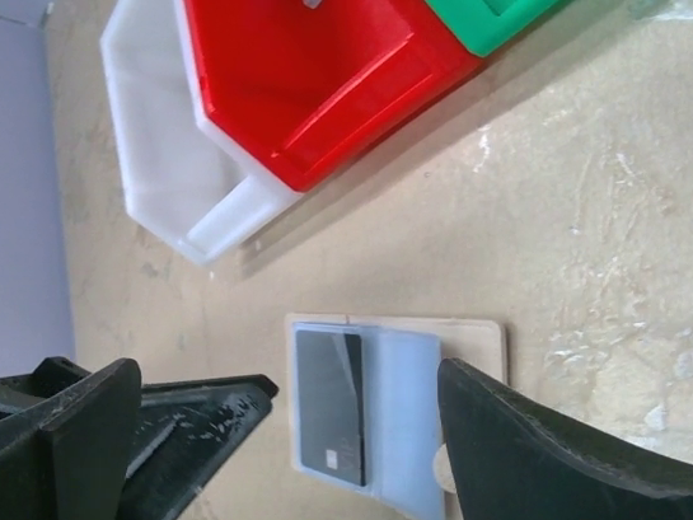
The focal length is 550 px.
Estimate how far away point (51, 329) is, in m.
0.801
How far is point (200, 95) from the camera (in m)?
0.286
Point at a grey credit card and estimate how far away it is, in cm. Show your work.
Pixel: (326, 350)
Endpoints: (328, 330), (333, 477)
Size in the image = sqrt((333 - 328)**2 + (477 - 330)**2) = 147 px
Actual size ~ 8.7 cm
Depth = focal length * actual size / size in the image = 550 * 8.7 / 147 = 32.6 cm
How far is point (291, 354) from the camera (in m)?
0.363
